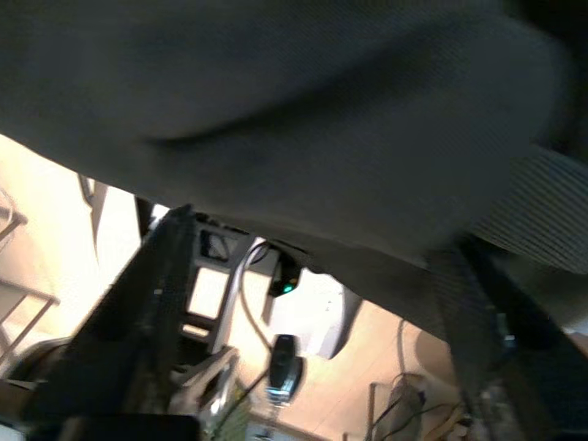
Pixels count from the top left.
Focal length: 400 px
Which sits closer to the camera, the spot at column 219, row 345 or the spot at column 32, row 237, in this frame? Pretty sure it's the spot at column 219, row 345.
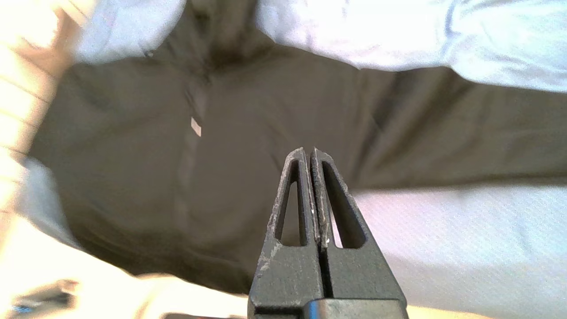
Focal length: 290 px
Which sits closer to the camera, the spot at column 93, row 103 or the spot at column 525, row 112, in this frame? Pretty sure it's the spot at column 525, row 112.
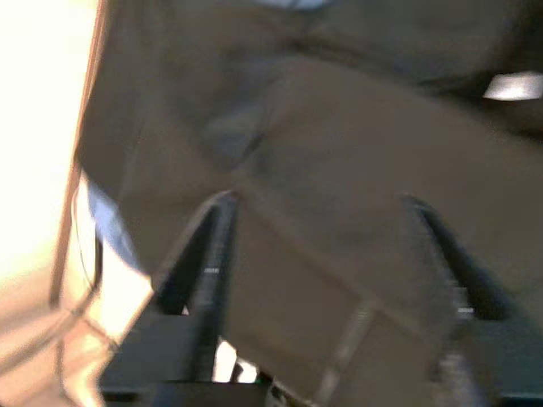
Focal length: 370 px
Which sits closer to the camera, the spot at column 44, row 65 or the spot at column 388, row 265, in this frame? Pretty sure it's the spot at column 388, row 265.
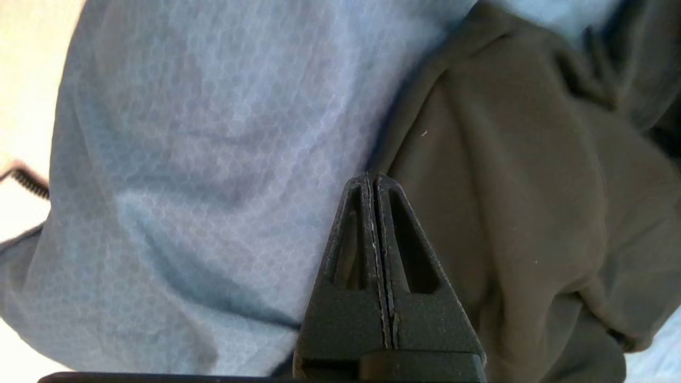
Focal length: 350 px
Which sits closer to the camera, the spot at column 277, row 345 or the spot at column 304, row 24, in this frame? Pretty sure it's the spot at column 304, row 24.
